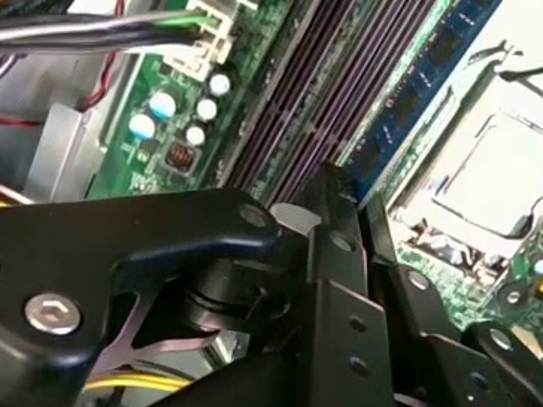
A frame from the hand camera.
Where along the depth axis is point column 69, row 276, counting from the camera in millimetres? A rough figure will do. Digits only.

81

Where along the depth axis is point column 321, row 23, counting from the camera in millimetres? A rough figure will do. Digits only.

173

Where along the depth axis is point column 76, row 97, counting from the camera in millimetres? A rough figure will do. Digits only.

202

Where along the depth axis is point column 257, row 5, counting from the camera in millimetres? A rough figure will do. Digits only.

165

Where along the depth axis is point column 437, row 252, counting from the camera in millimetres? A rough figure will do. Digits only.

208

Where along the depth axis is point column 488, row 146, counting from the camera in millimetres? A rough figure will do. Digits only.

187

